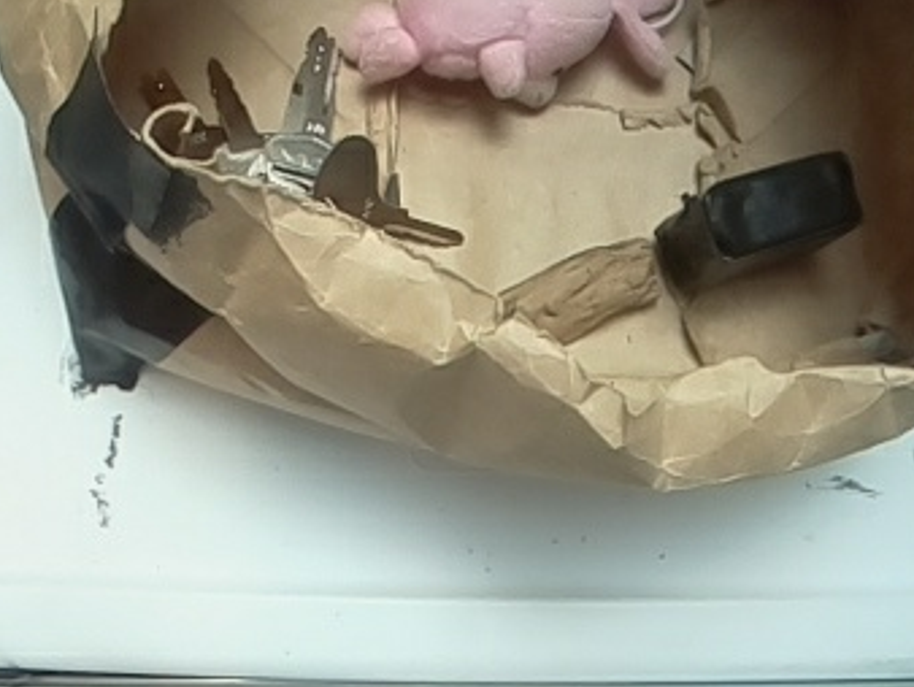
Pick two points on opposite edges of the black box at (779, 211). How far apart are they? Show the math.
Real size ≈ 5.6 cm
Edge pixels: (658, 256), (854, 184)
Size in pixels = sqrt((854 - 658)^2 + (256 - 184)^2) = 209 px
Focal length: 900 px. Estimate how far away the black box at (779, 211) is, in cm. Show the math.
Distance from the camera = focal length * real size / size in pixels = 900 * 5.6 / 209 = 24.1 cm
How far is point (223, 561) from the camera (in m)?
0.278
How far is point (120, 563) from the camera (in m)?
0.279
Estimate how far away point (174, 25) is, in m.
0.286
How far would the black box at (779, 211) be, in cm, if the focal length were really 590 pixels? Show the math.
Distance from the camera = focal length * real size / size in pixels = 590 * 5.6 / 209 = 15.8 cm
